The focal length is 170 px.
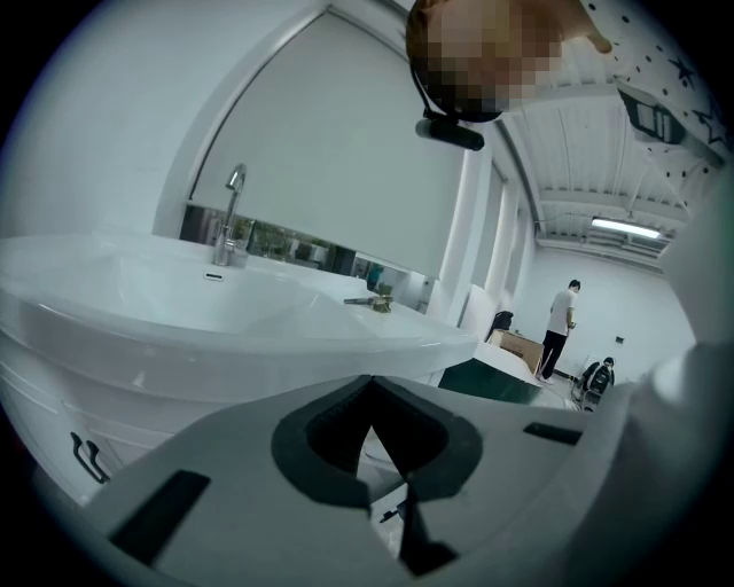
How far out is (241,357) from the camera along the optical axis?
0.094m

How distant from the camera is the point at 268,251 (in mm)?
868

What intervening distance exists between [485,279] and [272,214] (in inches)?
85.96

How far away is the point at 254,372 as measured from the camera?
0.329ft

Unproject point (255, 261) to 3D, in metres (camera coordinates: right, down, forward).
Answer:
(-0.350, -0.089, 0.474)

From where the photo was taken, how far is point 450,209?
1.201 metres

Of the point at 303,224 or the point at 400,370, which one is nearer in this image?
the point at 400,370

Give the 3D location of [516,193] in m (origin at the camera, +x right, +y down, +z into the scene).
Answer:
(1.873, -1.248, 1.639)

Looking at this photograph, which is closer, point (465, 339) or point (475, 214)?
point (465, 339)

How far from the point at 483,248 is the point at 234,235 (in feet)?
6.791

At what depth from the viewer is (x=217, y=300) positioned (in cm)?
33.6

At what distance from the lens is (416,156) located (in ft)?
3.005

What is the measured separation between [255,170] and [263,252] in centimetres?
44.0

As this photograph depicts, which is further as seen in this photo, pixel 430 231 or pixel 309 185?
pixel 430 231

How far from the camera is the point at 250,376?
0.327 ft

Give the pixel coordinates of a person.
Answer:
[561,327]

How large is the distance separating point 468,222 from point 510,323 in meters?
1.528

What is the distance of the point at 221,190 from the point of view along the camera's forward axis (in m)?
0.485

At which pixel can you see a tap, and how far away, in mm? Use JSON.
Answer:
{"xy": [225, 245], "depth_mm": 375}
